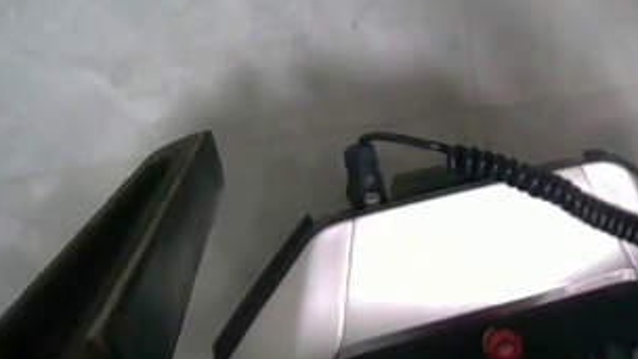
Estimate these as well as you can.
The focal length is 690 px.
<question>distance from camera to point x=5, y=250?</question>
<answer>Its depth is about 690 mm.</answer>
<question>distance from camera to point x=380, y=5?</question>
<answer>Its depth is about 703 mm.</answer>
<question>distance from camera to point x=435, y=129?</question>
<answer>Its depth is about 710 mm.</answer>
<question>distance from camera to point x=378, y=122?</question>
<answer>Its depth is about 706 mm.</answer>
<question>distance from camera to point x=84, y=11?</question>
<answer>Its depth is about 683 mm.</answer>
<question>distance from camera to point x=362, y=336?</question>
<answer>Its depth is about 479 mm.</answer>
